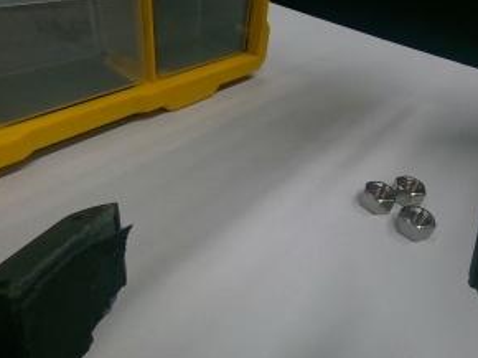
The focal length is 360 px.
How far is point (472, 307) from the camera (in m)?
0.196
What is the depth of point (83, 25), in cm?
22.1
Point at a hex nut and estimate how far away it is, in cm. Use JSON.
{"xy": [409, 188], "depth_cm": 24.6}
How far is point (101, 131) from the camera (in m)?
0.266
